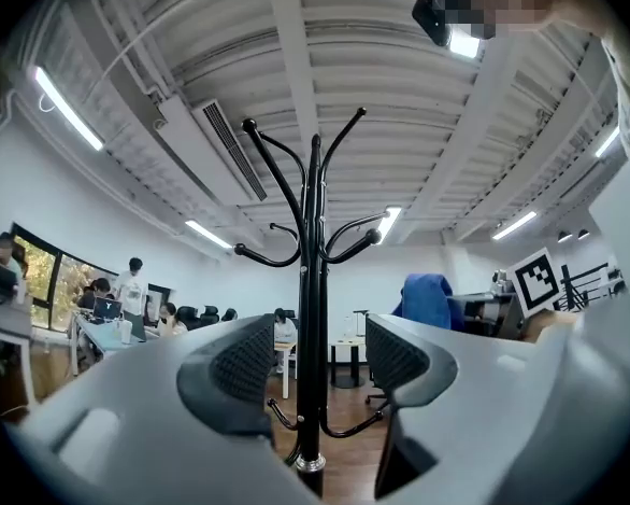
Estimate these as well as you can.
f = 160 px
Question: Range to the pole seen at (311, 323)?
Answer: 0.242 m

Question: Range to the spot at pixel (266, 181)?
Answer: 2.195 m

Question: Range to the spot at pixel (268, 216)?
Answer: 3.117 m

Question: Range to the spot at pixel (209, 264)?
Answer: 3.921 m

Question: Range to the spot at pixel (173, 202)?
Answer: 2.590 m

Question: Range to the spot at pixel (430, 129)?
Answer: 1.256 m

